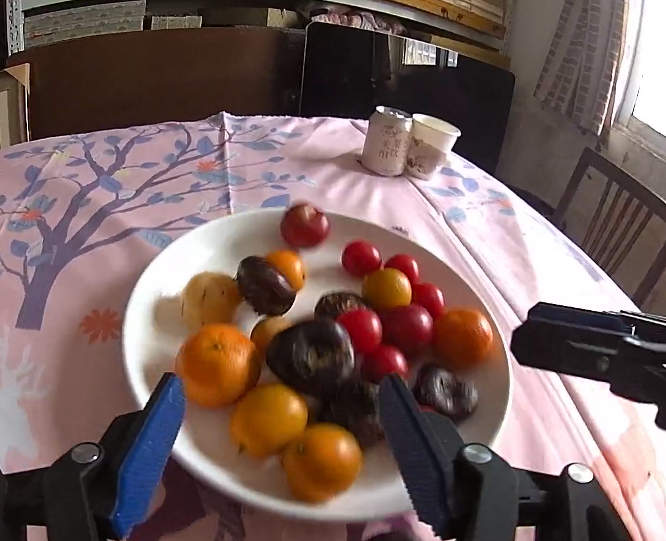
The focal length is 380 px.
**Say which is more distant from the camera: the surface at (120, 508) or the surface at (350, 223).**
the surface at (350, 223)

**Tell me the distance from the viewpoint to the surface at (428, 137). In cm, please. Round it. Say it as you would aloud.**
fifty centimetres

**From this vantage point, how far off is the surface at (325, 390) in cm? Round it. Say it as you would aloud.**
nineteen centimetres

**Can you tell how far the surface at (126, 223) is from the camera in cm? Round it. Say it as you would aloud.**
thirty-two centimetres

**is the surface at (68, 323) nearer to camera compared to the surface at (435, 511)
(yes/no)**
no

